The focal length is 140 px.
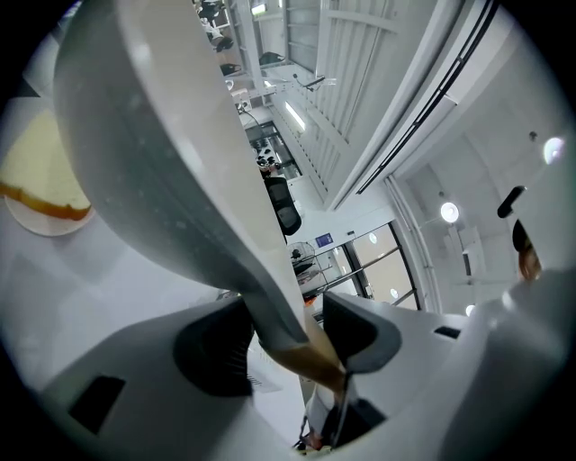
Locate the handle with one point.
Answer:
[302,349]

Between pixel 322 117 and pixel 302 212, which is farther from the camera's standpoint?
pixel 302 212

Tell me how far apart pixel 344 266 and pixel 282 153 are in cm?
445.4

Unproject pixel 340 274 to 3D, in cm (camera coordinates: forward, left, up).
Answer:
(376.5, -151.4, -131.2)

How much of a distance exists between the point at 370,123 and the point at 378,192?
3415mm

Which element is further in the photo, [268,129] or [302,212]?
[268,129]

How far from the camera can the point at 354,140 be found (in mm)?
1650

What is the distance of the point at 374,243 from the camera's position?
3.949 meters

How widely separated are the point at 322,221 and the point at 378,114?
2923 millimetres

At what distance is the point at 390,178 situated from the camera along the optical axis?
3.627m

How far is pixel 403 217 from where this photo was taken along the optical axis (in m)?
3.508

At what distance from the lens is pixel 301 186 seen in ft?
13.219

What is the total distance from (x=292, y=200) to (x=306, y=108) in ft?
9.682

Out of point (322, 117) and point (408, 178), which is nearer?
point (322, 117)

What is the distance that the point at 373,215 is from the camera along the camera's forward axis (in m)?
3.845

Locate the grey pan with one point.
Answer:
[154, 154]

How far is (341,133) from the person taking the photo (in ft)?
6.987

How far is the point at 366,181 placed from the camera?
3254 mm

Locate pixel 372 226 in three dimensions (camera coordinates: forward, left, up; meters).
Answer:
(3.781, -2.529, 0.101)
